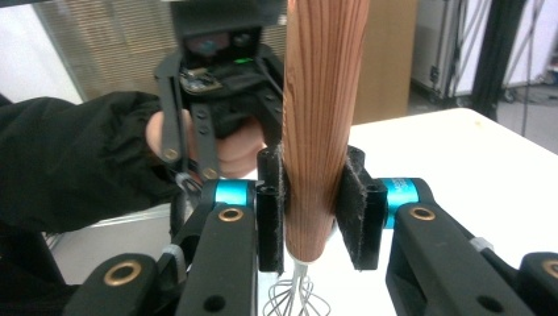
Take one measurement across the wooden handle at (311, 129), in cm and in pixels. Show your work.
Real size ≈ 1.8 cm
Endpoints: (283, 128), (348, 131)
Size in pixels = sqrt((348 - 283)^2 + (131 - 128)^2) = 65 px
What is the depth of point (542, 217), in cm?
33.1
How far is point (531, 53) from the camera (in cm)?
181.9
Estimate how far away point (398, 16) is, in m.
1.649
